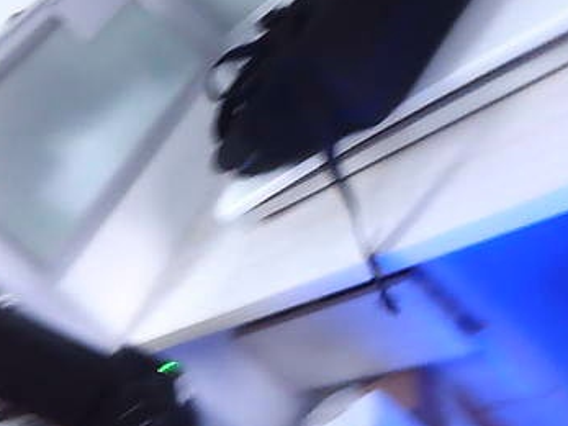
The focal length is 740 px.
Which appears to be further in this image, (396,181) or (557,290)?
(557,290)

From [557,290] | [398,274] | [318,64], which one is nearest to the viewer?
[318,64]

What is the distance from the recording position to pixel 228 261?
993mm

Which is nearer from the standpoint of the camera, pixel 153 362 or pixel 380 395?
pixel 153 362

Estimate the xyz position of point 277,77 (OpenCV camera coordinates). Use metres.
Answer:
(-0.007, -0.140, 0.763)

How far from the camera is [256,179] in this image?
957 millimetres

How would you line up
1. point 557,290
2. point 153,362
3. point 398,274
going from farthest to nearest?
point 557,290 > point 398,274 > point 153,362

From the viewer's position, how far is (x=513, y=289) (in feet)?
3.424

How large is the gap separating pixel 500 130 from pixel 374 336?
43.5cm

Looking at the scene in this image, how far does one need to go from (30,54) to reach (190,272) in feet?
1.396

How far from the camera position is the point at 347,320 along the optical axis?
1035 mm

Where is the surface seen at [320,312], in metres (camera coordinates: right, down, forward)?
(0.050, 0.137, 1.047)

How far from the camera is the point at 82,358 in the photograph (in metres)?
0.493

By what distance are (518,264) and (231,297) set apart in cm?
43.2

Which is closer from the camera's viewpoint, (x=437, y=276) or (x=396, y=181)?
(x=396, y=181)

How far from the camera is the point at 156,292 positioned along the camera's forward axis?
1.124m

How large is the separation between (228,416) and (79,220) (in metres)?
0.372

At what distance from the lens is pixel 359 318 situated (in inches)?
40.27

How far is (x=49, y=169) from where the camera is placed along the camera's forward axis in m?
1.114

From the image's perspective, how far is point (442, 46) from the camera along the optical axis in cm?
77.8

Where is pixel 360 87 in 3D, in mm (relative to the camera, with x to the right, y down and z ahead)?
(77, -125, 735)

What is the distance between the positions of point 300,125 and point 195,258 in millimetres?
367

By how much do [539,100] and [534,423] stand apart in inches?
22.97
